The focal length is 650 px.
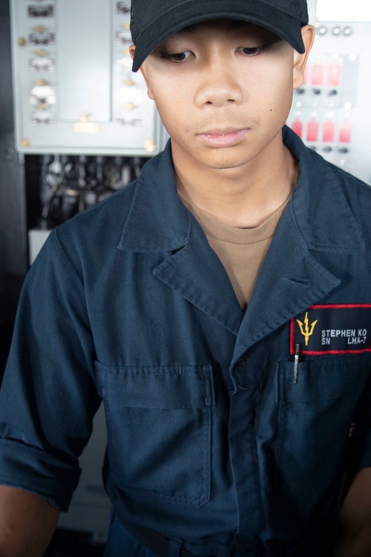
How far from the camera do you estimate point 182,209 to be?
1149mm

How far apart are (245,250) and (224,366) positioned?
0.70ft

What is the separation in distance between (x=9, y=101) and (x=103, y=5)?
484 millimetres

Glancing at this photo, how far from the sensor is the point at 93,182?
260 centimetres

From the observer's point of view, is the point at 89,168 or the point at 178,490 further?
the point at 89,168

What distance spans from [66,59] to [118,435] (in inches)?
63.4

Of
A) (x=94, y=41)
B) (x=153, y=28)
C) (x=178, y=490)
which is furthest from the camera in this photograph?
(x=94, y=41)

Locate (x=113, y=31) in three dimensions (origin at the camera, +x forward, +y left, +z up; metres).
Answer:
(2.31, 0.25, 0.84)

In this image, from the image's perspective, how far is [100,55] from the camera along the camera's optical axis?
7.64 feet

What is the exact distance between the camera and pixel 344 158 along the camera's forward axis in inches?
91.1

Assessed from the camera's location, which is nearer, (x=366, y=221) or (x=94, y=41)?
(x=366, y=221)

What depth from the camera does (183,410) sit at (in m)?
1.10

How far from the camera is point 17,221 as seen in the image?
250 cm

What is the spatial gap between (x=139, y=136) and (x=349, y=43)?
0.75 meters

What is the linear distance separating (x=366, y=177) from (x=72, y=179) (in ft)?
3.67

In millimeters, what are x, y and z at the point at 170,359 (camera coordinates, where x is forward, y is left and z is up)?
(1113, 27, -141)

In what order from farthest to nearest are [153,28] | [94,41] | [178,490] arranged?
[94,41] > [178,490] > [153,28]

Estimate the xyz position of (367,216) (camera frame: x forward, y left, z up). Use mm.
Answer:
(1189, -324, 108)

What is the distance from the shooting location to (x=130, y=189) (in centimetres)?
125

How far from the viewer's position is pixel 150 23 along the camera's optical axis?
0.95 meters

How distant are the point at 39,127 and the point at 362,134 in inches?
44.6

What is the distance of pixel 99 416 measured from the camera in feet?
7.80
